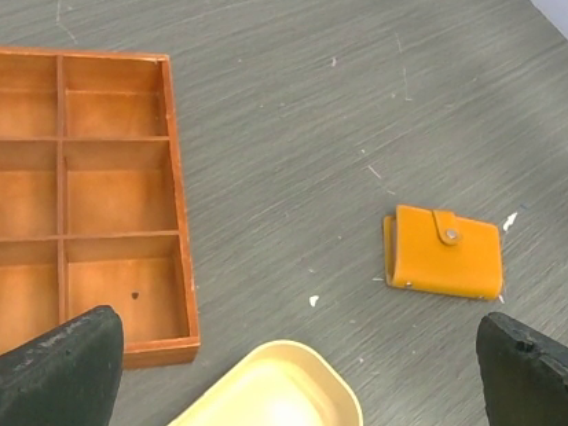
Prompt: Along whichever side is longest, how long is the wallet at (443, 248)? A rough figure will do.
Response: 11 cm

